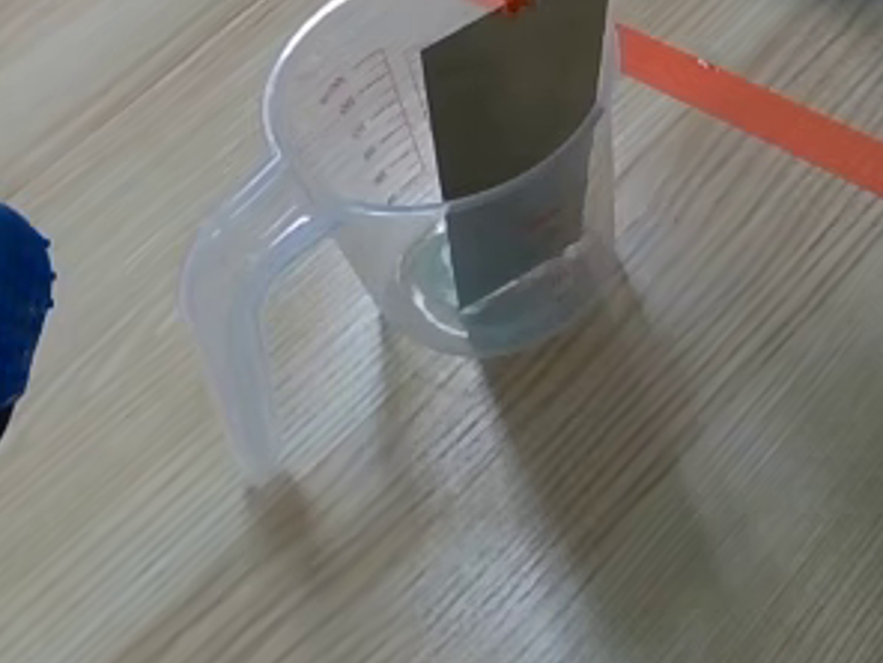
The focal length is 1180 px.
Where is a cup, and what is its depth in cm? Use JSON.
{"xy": [386, 252], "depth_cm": 30.5}
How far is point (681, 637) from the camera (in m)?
0.29
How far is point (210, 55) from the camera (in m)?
0.47
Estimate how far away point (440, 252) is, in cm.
30.3
